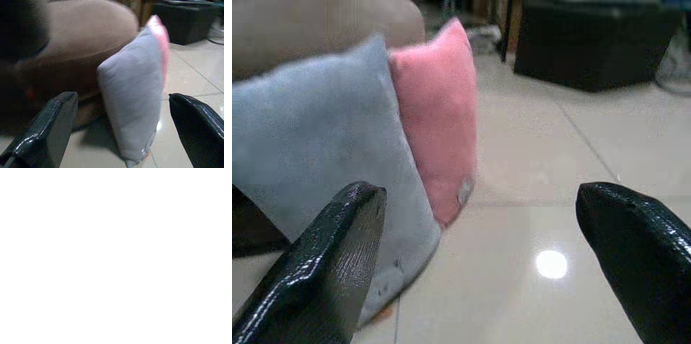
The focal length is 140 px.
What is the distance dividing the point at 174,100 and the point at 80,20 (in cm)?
43.2

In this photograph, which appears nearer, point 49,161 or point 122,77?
point 49,161

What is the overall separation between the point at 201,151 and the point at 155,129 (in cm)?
46.6

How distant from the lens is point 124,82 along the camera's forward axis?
0.32m

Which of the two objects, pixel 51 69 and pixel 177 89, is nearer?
pixel 51 69

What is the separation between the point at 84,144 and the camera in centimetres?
56.3

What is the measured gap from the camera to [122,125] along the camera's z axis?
401 millimetres

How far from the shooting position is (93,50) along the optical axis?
0.39m

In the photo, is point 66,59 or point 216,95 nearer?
point 66,59

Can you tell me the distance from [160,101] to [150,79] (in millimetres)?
107

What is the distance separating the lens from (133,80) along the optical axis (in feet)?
1.08

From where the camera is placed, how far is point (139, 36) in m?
0.43

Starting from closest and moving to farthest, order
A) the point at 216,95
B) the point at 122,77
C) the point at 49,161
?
1. the point at 49,161
2. the point at 122,77
3. the point at 216,95

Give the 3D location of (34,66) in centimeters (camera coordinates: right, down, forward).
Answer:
(-19.1, -4.2, 34.9)

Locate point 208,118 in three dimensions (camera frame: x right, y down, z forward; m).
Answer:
(0.045, 0.016, 0.068)

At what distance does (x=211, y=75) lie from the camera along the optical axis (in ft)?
3.30

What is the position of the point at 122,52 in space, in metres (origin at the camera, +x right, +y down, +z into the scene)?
(0.023, -0.073, 0.335)

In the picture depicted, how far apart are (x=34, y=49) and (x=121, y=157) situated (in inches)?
17.91

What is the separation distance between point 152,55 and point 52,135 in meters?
0.35

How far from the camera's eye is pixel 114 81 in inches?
12.20

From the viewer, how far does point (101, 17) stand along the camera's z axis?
48.2 cm

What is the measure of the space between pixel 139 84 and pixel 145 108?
0.08m

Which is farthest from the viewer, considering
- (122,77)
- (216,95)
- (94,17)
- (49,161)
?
(216,95)
